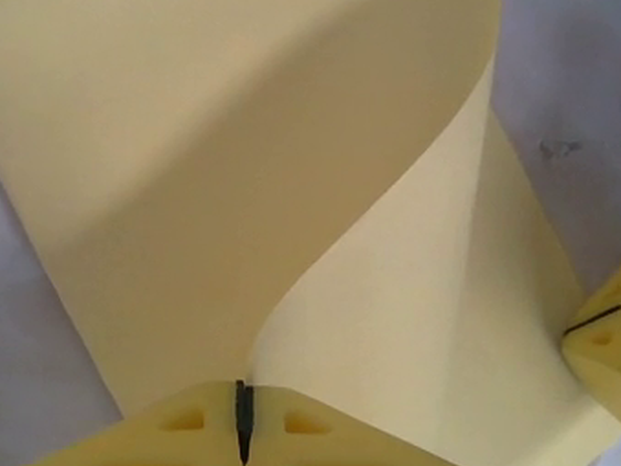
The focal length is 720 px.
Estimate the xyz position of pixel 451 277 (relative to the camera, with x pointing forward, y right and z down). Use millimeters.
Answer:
(155, 29, 9)

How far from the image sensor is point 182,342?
13.4cm

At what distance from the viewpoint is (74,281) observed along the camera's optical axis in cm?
12.7

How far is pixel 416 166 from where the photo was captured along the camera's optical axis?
153 millimetres

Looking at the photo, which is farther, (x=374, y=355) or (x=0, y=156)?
(x=374, y=355)

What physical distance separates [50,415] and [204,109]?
0.062 metres

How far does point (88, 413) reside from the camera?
5.02 inches

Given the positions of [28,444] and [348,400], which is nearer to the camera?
[28,444]

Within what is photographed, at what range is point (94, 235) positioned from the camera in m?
0.128

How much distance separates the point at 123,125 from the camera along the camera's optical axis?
0.429ft

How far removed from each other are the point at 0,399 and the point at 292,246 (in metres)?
0.059

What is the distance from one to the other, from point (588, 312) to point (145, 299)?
92 mm

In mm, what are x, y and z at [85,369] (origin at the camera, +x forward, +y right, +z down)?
(127, -40, 24)

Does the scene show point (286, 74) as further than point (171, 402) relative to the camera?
Yes

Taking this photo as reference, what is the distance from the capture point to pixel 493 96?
0.526ft

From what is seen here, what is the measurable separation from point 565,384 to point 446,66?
0.073m

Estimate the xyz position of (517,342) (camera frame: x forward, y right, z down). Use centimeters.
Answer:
(16.0, 4.3, 2.3)

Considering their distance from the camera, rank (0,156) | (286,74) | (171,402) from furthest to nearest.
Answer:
(286,74) → (0,156) → (171,402)

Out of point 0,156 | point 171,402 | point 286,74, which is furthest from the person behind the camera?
point 286,74

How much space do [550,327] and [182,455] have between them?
11.0 centimetres

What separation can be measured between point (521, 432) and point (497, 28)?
0.285ft

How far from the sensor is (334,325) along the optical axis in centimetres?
14.6

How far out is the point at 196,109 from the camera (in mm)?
136
